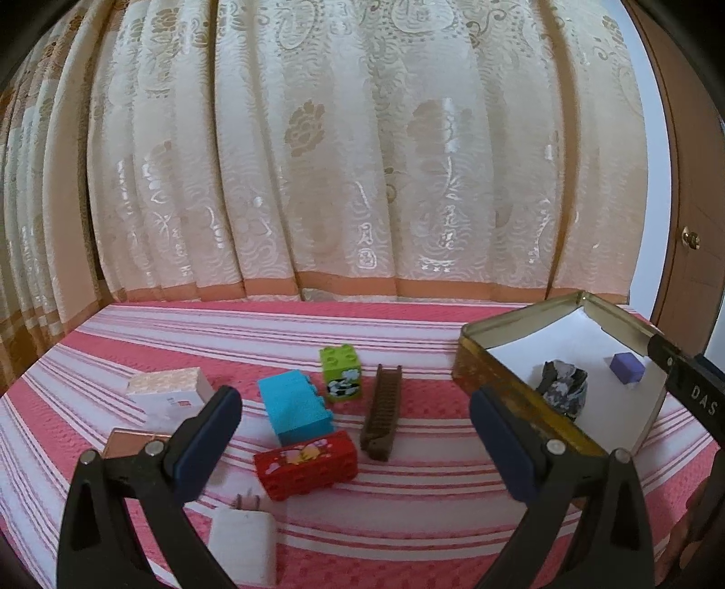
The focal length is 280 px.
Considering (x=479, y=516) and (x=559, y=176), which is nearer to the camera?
(x=479, y=516)

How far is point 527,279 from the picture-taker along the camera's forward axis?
0.389m

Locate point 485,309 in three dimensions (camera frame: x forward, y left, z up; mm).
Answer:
(389, -201, 1)

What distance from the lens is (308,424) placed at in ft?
0.570

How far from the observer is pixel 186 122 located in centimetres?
28.5

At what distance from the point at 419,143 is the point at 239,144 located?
0.804 feet

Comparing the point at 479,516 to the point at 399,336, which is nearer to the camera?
the point at 479,516

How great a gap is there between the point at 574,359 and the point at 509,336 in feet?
0.308

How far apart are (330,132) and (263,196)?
0.127 m

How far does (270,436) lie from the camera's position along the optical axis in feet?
0.643

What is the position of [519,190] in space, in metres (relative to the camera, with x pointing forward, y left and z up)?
(0.331, -0.245, 0.177)

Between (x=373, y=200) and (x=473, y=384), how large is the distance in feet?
0.850

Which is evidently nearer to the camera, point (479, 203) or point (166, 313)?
point (479, 203)

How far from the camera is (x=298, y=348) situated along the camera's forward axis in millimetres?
312

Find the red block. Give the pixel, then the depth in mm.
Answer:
[305,465], 143 mm

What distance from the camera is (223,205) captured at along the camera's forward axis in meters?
0.362

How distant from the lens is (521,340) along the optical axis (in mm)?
289

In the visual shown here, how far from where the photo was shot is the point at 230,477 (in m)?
0.157
